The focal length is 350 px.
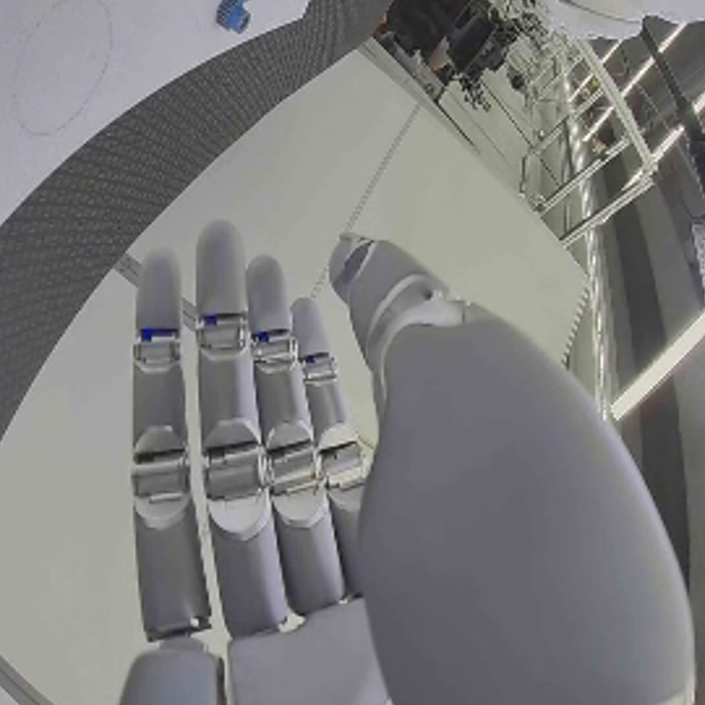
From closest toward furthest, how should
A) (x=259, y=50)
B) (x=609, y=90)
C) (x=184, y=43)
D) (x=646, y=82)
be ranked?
1. (x=184, y=43)
2. (x=259, y=50)
3. (x=609, y=90)
4. (x=646, y=82)

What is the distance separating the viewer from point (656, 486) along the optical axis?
6.001 feet

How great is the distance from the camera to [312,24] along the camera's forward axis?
0.41m

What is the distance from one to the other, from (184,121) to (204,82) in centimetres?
3.6

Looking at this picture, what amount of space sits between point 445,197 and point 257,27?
1.15 meters

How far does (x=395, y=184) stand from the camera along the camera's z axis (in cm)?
133.0

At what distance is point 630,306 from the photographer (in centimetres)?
238.4

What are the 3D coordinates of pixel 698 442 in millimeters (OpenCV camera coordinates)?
(2310, 452, 1617)

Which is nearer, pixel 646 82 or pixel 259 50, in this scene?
pixel 259 50

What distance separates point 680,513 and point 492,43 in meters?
2.71

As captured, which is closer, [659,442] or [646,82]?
[659,442]

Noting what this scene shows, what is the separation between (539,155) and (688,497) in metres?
2.49

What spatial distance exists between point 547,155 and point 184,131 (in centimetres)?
325.5

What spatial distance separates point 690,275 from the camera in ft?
6.24

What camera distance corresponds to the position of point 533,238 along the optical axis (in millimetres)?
1351

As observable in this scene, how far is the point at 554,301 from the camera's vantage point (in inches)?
54.80

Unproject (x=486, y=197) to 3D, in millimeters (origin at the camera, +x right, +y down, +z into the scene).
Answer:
(531, -516, 1329)

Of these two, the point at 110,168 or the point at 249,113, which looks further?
the point at 249,113

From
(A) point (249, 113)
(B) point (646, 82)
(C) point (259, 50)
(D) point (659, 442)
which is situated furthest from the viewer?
(B) point (646, 82)

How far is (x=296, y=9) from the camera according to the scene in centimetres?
34.0

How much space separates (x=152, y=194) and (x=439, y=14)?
1944mm

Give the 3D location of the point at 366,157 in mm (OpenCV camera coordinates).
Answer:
(42, -602, 1309)

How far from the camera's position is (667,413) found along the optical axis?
1917 mm
